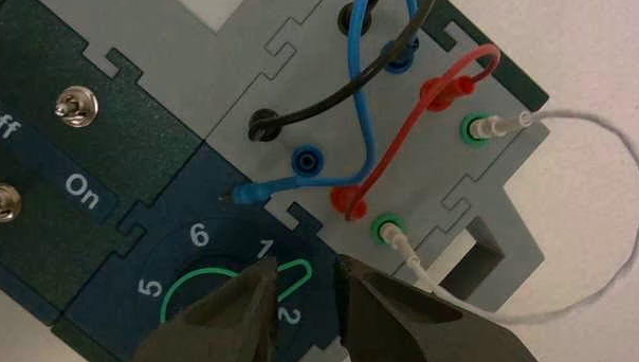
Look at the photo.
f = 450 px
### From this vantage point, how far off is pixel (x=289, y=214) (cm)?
19.2 cm

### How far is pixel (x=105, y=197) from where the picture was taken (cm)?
18.4 cm

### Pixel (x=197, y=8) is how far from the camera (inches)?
7.2 in

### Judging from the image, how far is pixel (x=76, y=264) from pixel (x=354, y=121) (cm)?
13.4 cm

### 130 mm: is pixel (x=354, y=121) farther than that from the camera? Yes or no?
Yes

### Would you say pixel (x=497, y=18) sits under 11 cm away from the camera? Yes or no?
No

